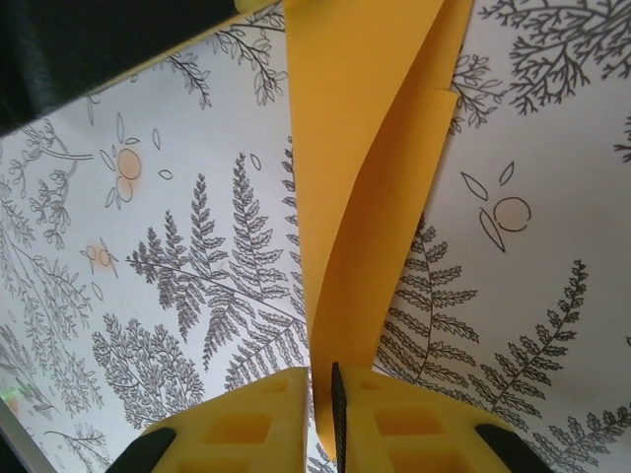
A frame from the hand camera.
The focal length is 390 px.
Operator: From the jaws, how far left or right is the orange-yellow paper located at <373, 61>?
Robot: Right 0.011 meters.
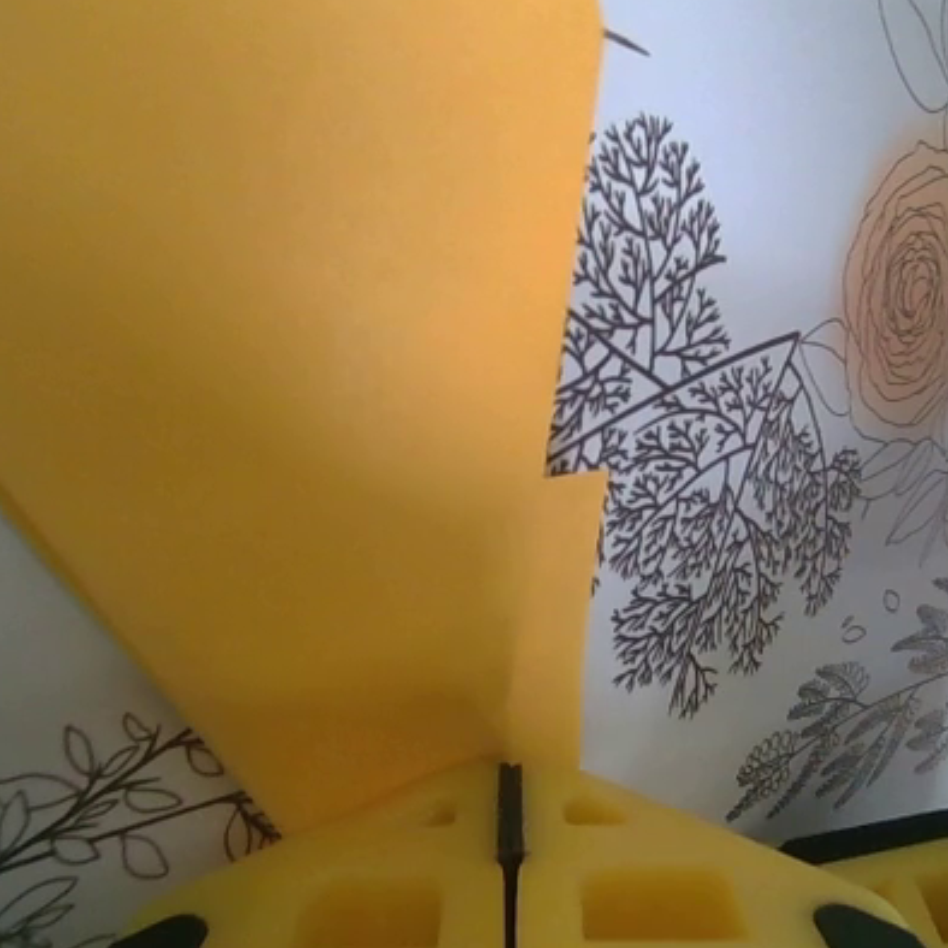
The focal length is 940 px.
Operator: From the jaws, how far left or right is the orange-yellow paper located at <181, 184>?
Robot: Left 0.023 meters.
